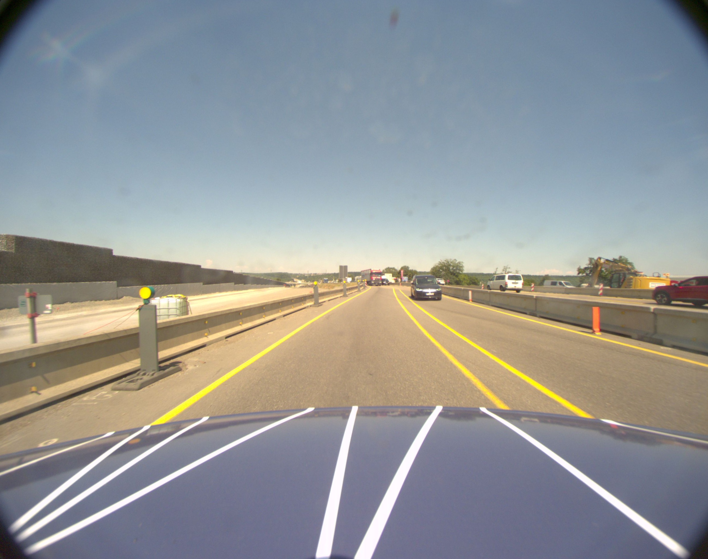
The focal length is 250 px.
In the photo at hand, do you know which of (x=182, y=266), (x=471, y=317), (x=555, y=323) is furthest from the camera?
(x=182, y=266)

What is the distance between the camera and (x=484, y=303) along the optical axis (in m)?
13.9

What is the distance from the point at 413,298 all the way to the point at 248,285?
6947 cm

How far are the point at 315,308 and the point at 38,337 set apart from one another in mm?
10548

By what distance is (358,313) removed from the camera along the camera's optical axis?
12.2 meters

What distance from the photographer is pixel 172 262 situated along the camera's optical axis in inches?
1311

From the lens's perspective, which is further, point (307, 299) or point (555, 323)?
point (307, 299)

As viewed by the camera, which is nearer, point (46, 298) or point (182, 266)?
point (46, 298)

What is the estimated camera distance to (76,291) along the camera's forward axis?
62.3ft

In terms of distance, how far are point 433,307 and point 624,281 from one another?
83.4 feet

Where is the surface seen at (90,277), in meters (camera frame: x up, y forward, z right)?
(0.41, 20.56, -21.96)

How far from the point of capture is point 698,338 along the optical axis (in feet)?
15.5

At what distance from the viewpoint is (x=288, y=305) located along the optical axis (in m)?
11.5

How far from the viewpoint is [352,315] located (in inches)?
449

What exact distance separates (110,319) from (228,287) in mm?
46928

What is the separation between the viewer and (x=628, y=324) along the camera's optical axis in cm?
606

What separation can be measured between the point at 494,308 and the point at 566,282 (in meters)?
44.9

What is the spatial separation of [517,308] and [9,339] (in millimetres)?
19049

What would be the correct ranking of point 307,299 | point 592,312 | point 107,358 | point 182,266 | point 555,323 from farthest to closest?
point 182,266 → point 307,299 → point 555,323 → point 592,312 → point 107,358

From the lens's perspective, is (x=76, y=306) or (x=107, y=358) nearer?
(x=107, y=358)

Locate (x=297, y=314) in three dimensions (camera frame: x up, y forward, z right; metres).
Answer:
(-1.57, 12.19, -2.85)

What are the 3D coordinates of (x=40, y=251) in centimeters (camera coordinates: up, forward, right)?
(203, 1666, -2110)

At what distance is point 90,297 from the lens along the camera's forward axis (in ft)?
66.5
